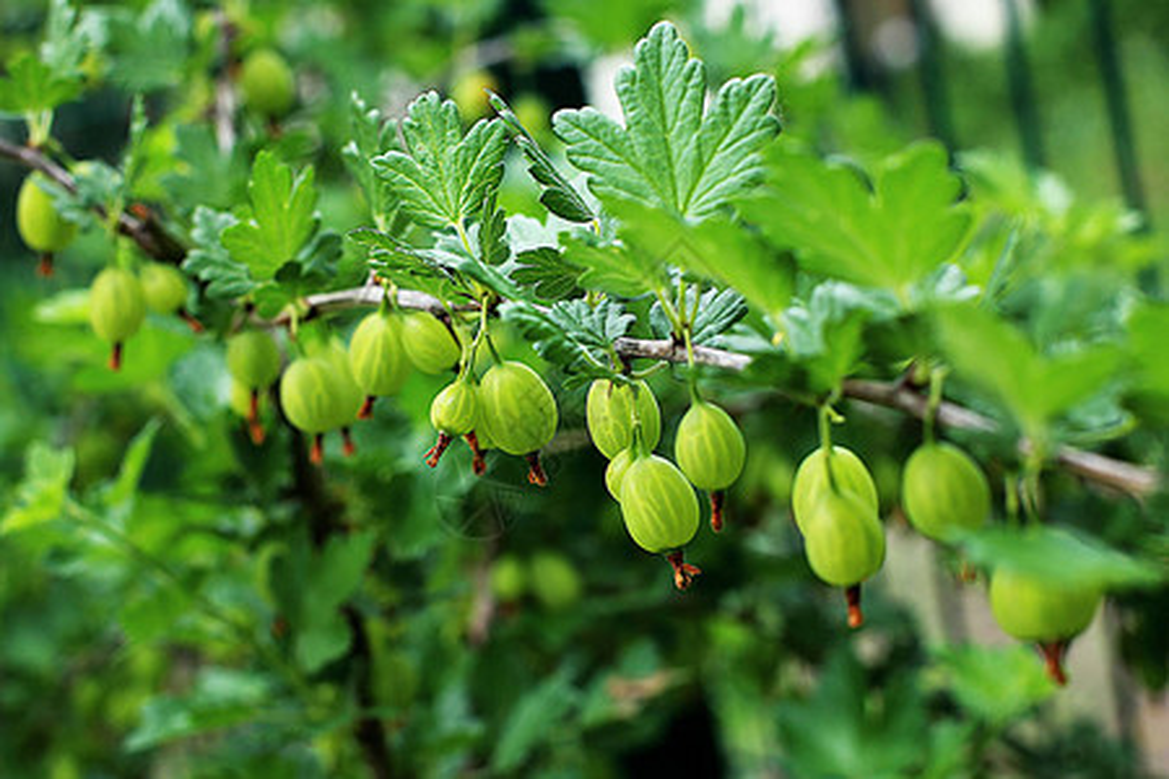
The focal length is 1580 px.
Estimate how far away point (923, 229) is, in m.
0.276
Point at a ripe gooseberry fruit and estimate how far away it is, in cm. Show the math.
Location: (845, 544)
Opposite edges: (832, 489), (858, 627)
Span in the image = √((858 − 832)² + (627 − 489)²) = 140 px
Physical span ≈ 2.6 cm
Depth = focal length × physical span ÷ span in the image = 1580 × 2.6 ÷ 140 = 29.3 cm
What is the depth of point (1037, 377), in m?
0.243
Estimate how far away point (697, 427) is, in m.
0.307
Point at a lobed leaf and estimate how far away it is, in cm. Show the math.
Location: (674, 133)
Opposite edges: (565, 141), (778, 123)
Span in the image = √((778 − 565)² + (141 − 123)²) = 214 px
Physical span ≈ 4.2 cm
Depth = focal length × physical span ÷ span in the image = 1580 × 4.2 ÷ 214 = 31.0 cm
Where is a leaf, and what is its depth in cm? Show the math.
Location: (863, 216)
Opposite edges: (739, 203), (967, 227)
Span in the image = √((967 − 739)² + (227 − 203)²) = 229 px
Physical span ≈ 4.0 cm
Depth = focal length × physical span ÷ span in the image = 1580 × 4.0 ÷ 229 = 27.6 cm
